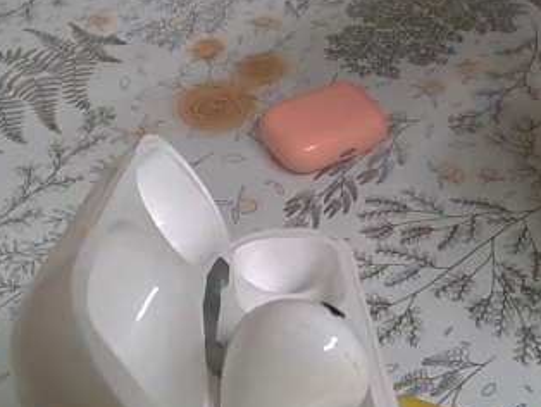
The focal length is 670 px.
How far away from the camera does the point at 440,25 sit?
0.419m

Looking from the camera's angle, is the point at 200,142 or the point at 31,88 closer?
the point at 200,142

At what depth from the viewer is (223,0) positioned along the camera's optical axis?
0.444m

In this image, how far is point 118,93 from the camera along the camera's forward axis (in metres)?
0.376

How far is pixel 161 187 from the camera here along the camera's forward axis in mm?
97

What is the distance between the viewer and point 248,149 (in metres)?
0.341

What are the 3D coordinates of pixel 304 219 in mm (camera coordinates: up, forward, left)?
(-7, 307, -15)

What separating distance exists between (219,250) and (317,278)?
0.016 metres

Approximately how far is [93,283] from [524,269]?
0.253 metres

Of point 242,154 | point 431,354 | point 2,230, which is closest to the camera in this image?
point 431,354

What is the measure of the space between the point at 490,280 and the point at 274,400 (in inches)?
9.29

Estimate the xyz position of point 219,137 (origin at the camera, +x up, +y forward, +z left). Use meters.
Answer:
(0.035, 0.349, 0.026)

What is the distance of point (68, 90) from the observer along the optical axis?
14.95 inches

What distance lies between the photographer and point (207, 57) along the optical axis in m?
0.399

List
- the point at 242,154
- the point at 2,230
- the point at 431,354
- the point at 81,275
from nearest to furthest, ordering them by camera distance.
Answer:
the point at 81,275 < the point at 431,354 < the point at 2,230 < the point at 242,154

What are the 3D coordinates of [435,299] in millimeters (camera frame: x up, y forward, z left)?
(-39, 274, -67)

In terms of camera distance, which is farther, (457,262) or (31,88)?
(31,88)

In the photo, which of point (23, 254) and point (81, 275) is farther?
point (23, 254)

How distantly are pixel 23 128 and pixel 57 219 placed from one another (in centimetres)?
7.4

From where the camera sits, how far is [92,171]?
1.091 ft

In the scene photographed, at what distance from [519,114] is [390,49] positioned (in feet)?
0.291

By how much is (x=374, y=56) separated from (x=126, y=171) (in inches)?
12.95

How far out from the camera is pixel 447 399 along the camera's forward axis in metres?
0.244
